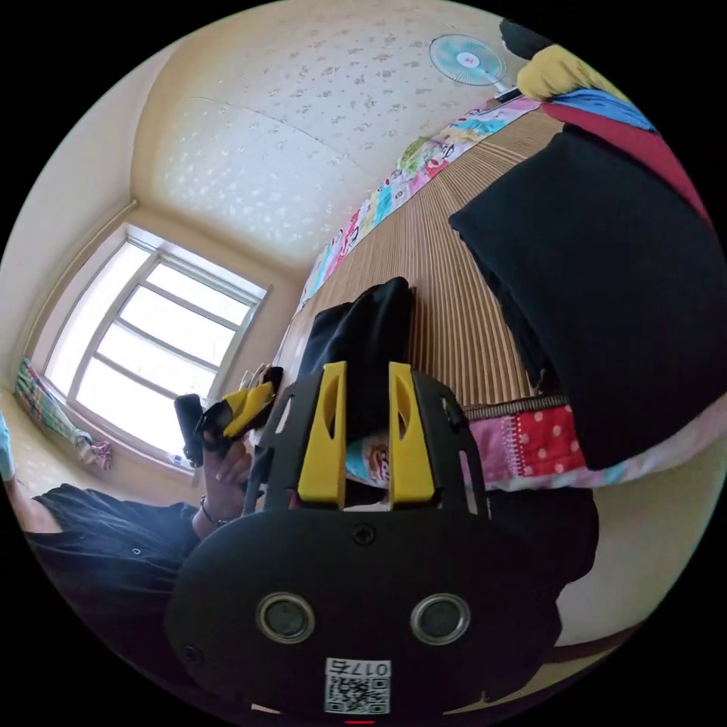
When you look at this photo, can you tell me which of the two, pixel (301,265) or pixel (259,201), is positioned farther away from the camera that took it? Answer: pixel (301,265)
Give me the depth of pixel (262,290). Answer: 1.99 metres
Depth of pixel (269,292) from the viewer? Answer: 2.01 metres
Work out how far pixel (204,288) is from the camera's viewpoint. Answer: 1.79 metres
